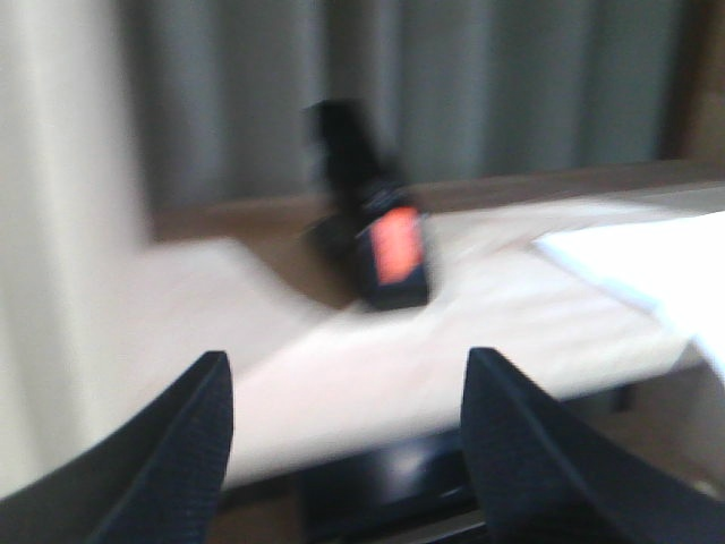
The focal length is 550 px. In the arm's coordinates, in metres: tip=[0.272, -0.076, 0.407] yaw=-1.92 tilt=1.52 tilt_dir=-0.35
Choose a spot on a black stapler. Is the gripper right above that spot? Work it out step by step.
Black stapler: at (374, 237)
Where the gripper would land: below the image
Gap right in the image ≈ 0.017 m
Gap up in the image ≈ 0.161 m
Image right, in the arm's axes = (cos(yaw), sin(yaw)) = (cos(-1.92), sin(-1.92)) = (-0.342, -0.940)
Image up, in the arm's axes = (-sin(yaw), cos(yaw)) = (0.940, -0.342)
Move = gap right × image right + gap up × image up = 0.017 × (-0.342, -0.940) + 0.161 × (0.940, -0.342) = (0.146, -0.071) m
New position = tip + move = (0.272, -0.076) + (0.146, -0.071) = (0.418, -0.147) m
Distance to move = √(0.146² + (-0.071)²) = 0.162 m
Lined up (within 0.02 m)? 0.162 ≥ 0.02, so no
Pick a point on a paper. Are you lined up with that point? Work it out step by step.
Paper: at (665, 265)
Where the gripper would land: below the image
Gap right in the image ≈ 0.206 m
Gap up in the image ≈ 0.218 m
Image right, in the arm's axes = (cos(yaw), sin(yaw)) = (cos(-1.92), sin(-1.92)) = (-0.342, -0.940)
Image up, in the arm's axes = (-sin(yaw), cos(yaw)) = (0.940, -0.342)
Move = gap right × image right + gap up × image up = 0.206 × (-0.342, -0.940) + 0.218 × (0.940, -0.342) = (0.134, -0.268) m
New position = tip + move = (0.272, -0.076) + (0.134, -0.268) = (0.406, -0.344) m
Distance to move = √(0.134² + (-0.268)²) = 0.300 m
Lined up (within 0.02 m)? 0.300 ≥ 0.02, so no
